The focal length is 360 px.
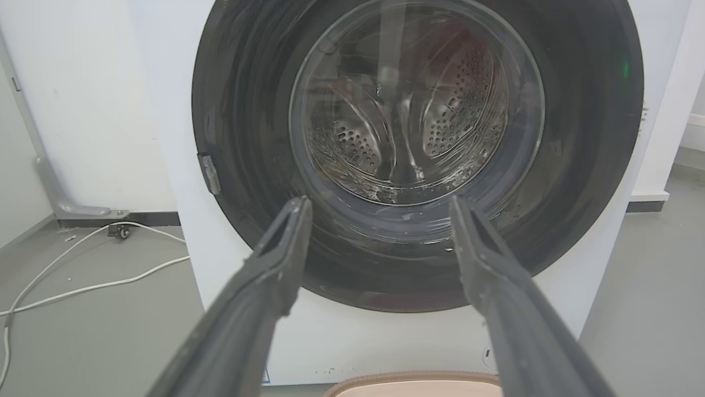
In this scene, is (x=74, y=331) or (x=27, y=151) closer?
(x=74, y=331)

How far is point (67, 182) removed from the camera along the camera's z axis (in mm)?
1135

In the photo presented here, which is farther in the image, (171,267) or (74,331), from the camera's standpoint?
(171,267)

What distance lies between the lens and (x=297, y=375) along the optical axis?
629mm

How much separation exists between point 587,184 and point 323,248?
33.5 cm

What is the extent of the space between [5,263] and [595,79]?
1.455 meters

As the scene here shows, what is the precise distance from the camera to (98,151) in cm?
108.0

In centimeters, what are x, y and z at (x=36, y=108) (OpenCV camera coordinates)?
(-86.9, -24.9, 102.4)

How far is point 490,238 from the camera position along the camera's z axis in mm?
78

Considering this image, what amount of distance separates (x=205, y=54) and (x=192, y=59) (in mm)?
36

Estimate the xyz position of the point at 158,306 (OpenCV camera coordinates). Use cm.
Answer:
(-45.7, 25.4, 89.1)

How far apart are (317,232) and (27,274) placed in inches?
39.83

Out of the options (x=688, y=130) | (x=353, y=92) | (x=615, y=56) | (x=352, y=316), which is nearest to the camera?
(x=615, y=56)

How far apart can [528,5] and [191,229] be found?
48.0 centimetres

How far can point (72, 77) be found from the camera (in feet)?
3.189

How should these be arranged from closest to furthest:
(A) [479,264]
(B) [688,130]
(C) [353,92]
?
(A) [479,264], (C) [353,92], (B) [688,130]

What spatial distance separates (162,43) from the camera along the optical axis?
38.4 centimetres

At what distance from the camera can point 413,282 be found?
0.483m

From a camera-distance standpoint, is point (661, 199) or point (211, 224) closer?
point (211, 224)

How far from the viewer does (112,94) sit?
99.2 centimetres

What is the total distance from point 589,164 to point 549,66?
0.126 metres

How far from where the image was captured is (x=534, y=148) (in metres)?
0.428

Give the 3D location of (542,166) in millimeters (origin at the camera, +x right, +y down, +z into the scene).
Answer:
(235, -39, 420)
